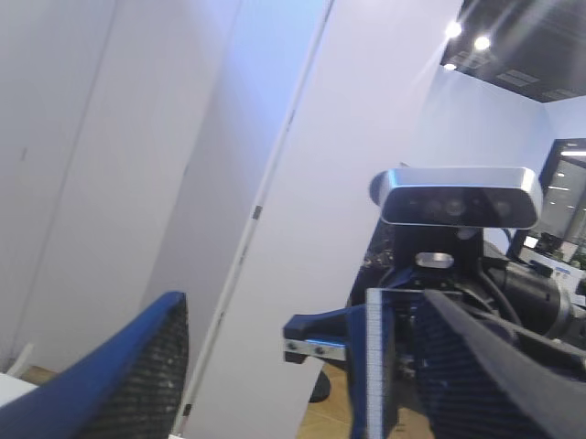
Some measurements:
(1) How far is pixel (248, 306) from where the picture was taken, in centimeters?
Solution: 148.4 cm
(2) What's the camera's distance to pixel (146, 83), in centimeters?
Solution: 158.9 cm
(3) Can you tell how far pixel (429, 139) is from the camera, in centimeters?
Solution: 405.9 cm
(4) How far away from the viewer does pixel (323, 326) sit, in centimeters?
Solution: 23.3 cm
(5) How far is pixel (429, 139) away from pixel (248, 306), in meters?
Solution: 3.060 m
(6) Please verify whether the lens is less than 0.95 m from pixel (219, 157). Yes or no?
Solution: no
